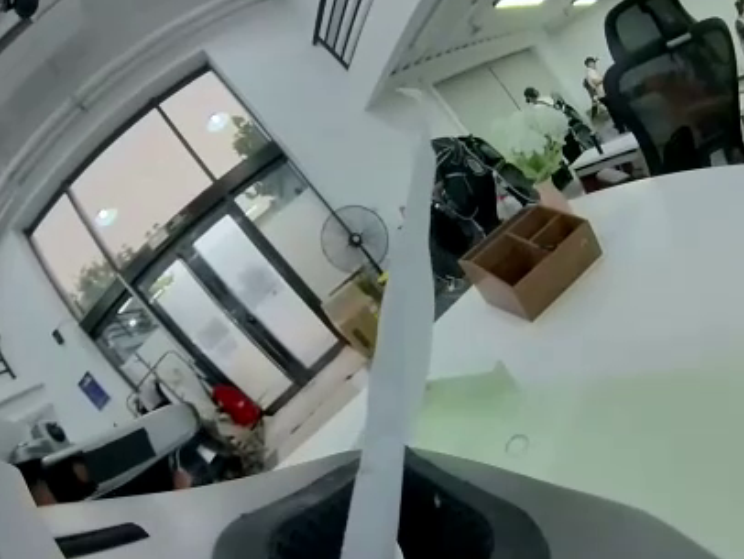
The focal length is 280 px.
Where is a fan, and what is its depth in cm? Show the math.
Location: (354, 237)
Endpoints: (354, 206), (354, 270)
Apparent span = 270 - 206 = 64 px
Actual span: about 74.2 cm
Distance from the camera = focal length * actual span / apparent span = 280 * 74.2 / 64 = 324.6 cm
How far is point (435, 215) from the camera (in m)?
2.824
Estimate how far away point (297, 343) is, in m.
3.449
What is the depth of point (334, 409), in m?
2.529
